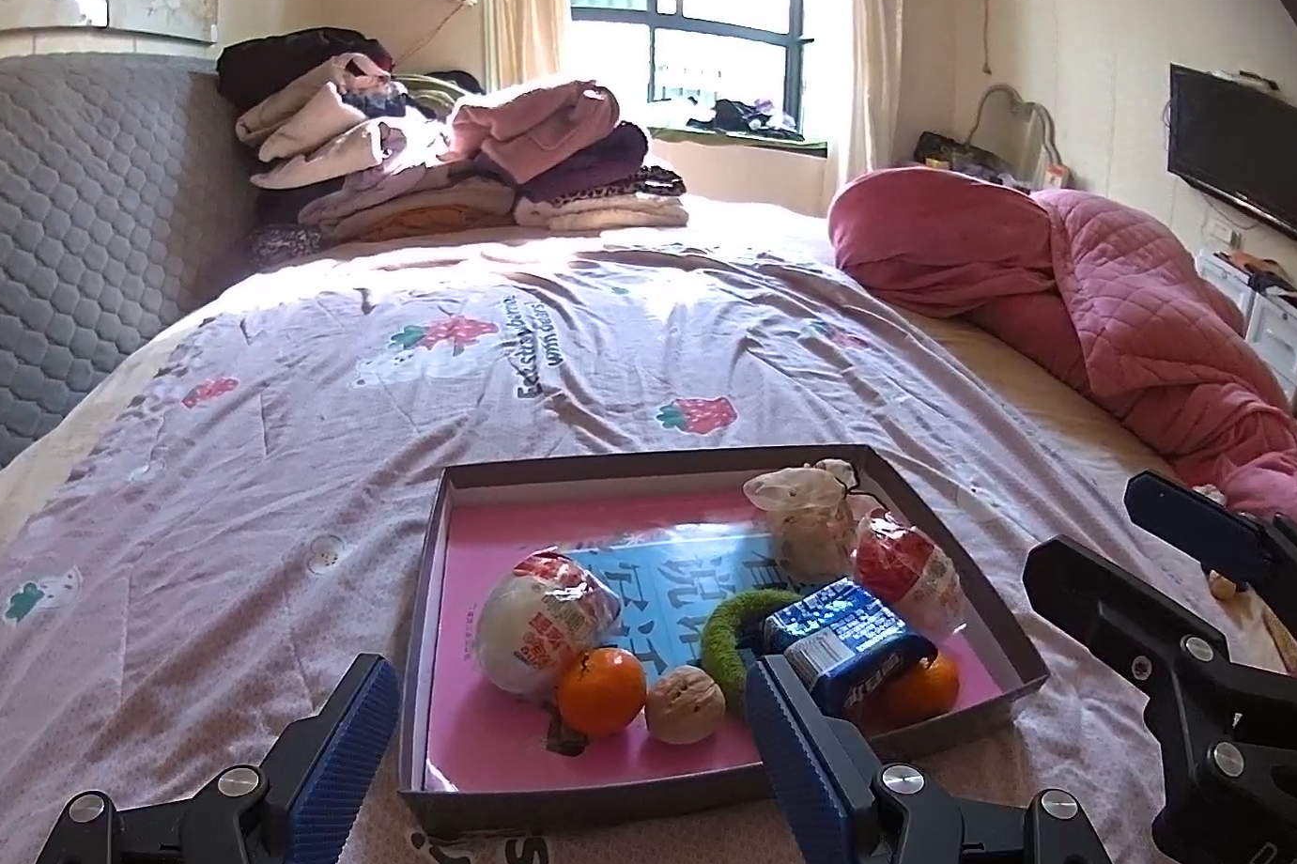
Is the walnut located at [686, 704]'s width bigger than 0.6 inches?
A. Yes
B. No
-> A
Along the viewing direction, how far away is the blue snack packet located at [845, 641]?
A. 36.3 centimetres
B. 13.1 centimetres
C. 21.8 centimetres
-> C
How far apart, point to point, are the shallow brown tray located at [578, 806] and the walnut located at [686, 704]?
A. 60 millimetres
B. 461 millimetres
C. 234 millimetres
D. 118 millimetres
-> A
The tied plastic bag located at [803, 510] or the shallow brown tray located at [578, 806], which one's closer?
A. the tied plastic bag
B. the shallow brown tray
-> B
